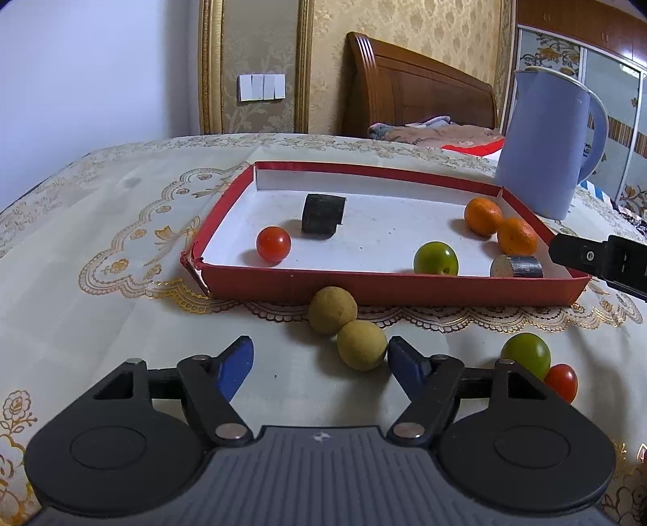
Report x, y, z in cm for the lilac kettle, relative to the camera, with axes x right, y down, z forward.
(33.2, -15.5, 34.4)

